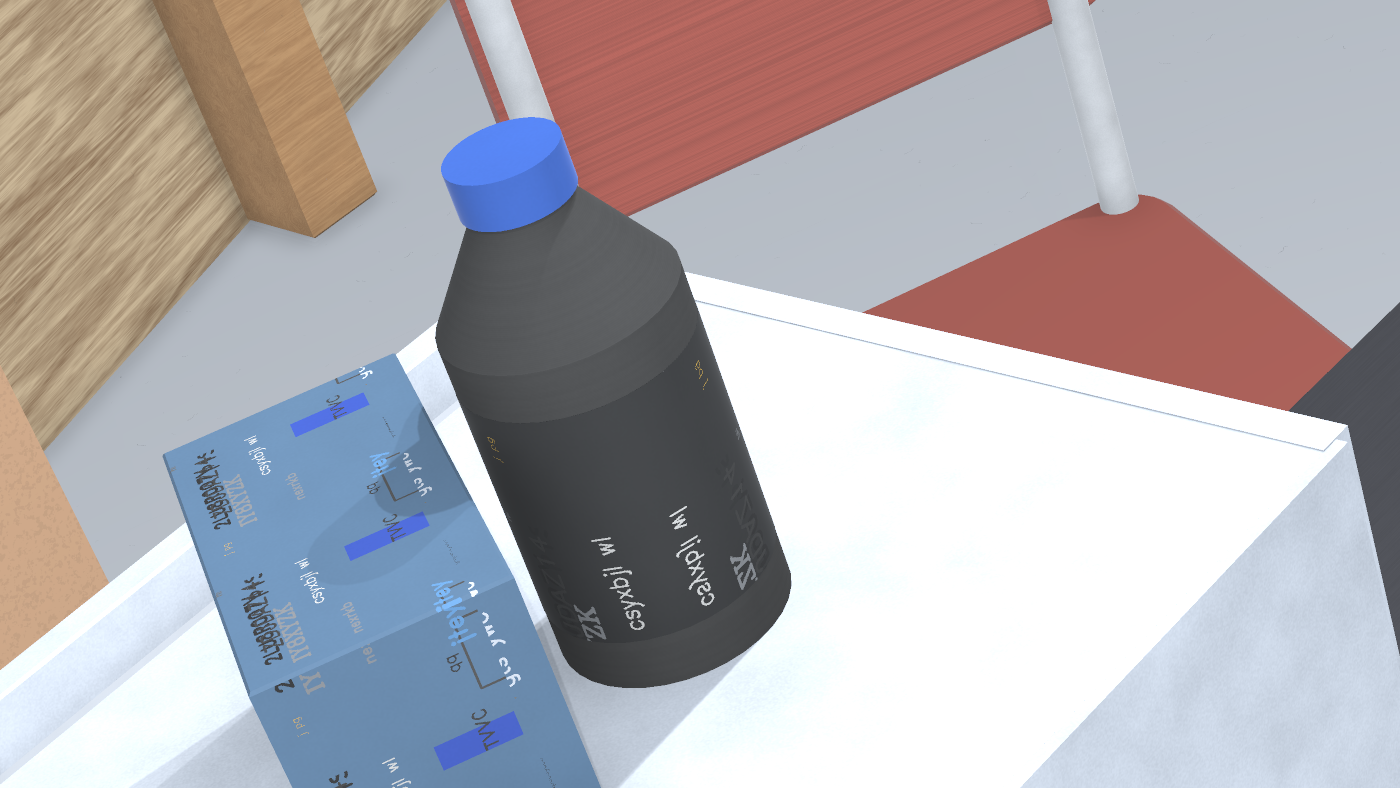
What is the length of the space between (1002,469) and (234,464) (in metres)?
0.20

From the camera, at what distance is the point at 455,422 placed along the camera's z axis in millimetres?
918

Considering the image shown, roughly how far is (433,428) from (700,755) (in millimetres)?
103

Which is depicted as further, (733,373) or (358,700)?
(733,373)

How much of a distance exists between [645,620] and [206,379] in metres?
2.69

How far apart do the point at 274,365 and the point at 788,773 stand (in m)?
2.70

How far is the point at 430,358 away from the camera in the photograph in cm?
98.5

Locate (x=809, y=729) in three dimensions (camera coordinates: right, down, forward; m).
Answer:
(0.026, 0.081, 0.751)

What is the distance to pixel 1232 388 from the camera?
2013 millimetres

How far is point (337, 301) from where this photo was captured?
3468mm

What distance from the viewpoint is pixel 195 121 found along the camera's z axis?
3609 millimetres

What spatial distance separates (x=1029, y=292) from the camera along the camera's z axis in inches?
85.86

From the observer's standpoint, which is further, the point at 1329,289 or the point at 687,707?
the point at 1329,289

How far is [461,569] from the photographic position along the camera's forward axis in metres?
0.71

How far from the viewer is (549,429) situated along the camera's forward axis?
741mm

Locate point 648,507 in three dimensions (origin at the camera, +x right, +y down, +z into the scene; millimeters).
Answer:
(-12, 27, 755)

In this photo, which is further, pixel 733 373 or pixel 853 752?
pixel 733 373

